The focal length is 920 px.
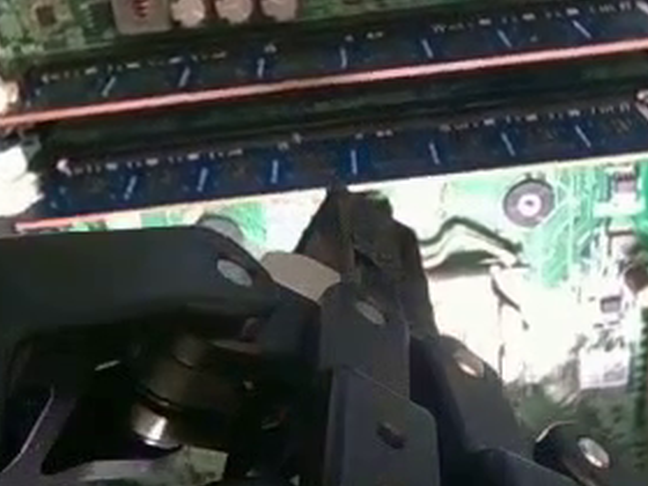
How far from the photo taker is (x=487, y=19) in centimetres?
18.8

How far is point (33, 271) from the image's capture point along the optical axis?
9.0 cm

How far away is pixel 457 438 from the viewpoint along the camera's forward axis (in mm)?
107

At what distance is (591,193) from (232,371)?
13.4 centimetres

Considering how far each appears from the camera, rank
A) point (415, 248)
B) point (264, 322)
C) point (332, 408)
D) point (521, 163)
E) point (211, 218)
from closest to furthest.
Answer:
point (332, 408) → point (264, 322) → point (415, 248) → point (521, 163) → point (211, 218)

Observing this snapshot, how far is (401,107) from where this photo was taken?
197 mm

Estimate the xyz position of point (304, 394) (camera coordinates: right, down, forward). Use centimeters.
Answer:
(-0.2, 1.7, 10.1)

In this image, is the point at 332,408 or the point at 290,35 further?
the point at 290,35

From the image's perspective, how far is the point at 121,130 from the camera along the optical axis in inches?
7.76

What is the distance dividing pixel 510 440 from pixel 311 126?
0.105m

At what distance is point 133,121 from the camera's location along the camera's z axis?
0.640 ft

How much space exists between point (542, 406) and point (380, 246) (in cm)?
12.2

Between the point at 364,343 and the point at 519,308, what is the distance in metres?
0.126

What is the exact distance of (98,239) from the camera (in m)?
0.101

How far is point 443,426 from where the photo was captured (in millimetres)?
112

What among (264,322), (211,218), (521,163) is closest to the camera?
(264,322)

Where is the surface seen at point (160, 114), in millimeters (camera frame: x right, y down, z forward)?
(-34, -27, 195)

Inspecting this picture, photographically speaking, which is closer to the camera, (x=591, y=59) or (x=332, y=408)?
(x=332, y=408)

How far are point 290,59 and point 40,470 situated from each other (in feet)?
0.351

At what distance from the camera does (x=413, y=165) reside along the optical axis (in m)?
0.183

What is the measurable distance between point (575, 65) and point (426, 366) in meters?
0.098

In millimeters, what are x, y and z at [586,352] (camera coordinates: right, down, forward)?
(69, 29, 238)

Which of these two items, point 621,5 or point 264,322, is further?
point 621,5
